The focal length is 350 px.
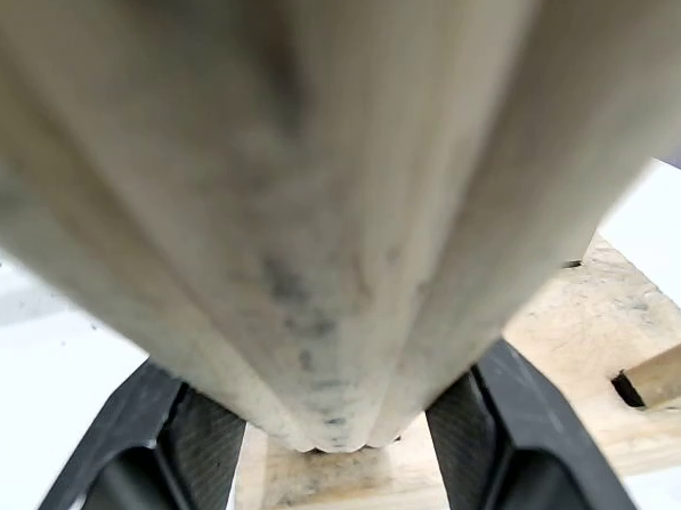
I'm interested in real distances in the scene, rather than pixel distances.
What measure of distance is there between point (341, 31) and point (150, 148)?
0.062ft

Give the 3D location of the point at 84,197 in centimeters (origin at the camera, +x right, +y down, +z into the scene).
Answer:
(-2.5, -0.6, 3.4)

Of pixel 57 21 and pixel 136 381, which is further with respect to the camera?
pixel 136 381

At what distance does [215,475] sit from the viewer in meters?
0.066

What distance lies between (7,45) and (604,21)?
0.046 m

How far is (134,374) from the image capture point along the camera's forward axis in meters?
0.065

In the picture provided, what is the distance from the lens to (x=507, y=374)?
61 millimetres

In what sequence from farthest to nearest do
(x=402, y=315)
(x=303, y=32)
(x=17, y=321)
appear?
1. (x=17, y=321)
2. (x=402, y=315)
3. (x=303, y=32)

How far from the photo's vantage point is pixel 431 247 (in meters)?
0.040

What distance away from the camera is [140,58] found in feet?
0.091

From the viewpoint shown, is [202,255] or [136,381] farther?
[136,381]

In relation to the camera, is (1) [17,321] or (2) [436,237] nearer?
(2) [436,237]

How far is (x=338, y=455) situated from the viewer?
10.5cm

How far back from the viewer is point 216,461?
67 millimetres

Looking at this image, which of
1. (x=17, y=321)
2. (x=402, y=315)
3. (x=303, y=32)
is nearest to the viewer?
(x=303, y=32)

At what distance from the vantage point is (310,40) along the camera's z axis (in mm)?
26

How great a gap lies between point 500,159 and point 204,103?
2.7cm

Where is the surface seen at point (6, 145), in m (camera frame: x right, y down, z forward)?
(-0.029, -0.010, 0.030)

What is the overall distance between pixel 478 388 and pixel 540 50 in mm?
53

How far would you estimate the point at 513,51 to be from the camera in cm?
2.8

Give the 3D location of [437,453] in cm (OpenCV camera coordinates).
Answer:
(2.1, 4.3, 7.4)

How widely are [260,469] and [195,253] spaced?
0.093 meters
